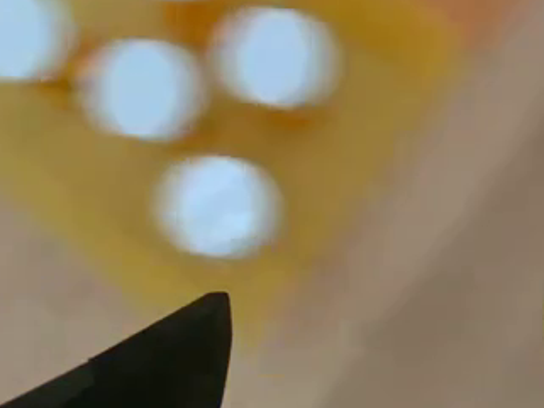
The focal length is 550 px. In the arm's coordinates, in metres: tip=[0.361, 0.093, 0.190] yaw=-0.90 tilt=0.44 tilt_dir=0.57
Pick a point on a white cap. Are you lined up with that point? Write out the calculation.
White cap: pixel (216, 200)
Spot straight below the gripper: (345, 291)
Error right in the picture: about -0.060 m
Error up in the picture: about 0.041 m
Picture right, in the arm's axes = (cos(yaw), sin(yaw)) = (cos(-0.90), sin(-0.90)) = (0.622, -0.783)
Picture up, in the arm's axes = (-sin(yaw), cos(yaw)) = (0.783, 0.622)
Move = error right * picture right + error up * picture up = -0.060 * (0.622, -0.783) + 0.041 * (0.783, 0.622) = (-0.005, 0.072) m
Goal = tip + move = (0.361, 0.093) + (-0.005, 0.072) = (0.356, 0.165) m
Distance to move = sqrt((-0.005)^2 + 0.072^2) = 0.072 m
Lined up (within 0.02 m)? 0.072 >= 0.02, so no
